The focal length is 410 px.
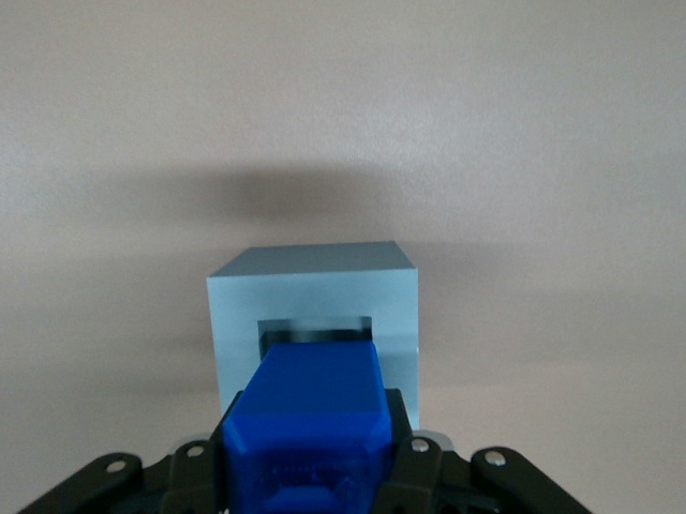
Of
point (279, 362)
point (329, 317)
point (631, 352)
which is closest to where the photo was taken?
point (279, 362)

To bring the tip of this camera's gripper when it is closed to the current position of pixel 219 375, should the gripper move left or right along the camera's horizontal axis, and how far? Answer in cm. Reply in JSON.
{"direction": "left", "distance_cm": 4.7}

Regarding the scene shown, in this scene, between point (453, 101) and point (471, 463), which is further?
point (453, 101)

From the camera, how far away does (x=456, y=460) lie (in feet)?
0.34

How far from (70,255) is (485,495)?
26.1 cm

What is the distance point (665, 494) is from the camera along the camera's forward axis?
0.29 metres

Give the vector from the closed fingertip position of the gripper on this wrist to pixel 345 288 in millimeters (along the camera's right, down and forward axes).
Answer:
(9, -40, 19)

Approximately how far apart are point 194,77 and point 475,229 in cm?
18.6

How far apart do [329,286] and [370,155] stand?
101mm

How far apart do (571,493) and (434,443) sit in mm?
253

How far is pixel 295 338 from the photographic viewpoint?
0.18 meters

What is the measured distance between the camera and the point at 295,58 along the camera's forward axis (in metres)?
0.23

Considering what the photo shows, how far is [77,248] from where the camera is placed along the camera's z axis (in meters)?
0.25

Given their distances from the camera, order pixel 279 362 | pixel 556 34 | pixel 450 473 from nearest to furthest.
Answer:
1. pixel 450 473
2. pixel 279 362
3. pixel 556 34

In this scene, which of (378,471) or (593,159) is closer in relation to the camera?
(378,471)

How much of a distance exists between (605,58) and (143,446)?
37.4 centimetres

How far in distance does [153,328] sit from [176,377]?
3.6 centimetres

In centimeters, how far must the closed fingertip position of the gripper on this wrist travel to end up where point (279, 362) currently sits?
2.1

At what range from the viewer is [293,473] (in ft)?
0.36

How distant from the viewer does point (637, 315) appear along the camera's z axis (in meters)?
0.26

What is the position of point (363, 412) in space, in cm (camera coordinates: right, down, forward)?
(0.5, 4.4, 11.6)

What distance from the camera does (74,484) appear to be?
9.5 cm

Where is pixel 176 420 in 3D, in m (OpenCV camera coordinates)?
(-0.113, 0.108, 0.271)

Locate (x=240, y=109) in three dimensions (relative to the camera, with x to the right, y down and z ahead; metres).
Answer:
(-0.061, -0.085, 0.236)

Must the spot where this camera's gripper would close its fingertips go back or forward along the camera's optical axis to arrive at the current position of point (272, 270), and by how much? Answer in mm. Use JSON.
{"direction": "forward", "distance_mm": 27}

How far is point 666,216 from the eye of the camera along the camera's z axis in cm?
25.1
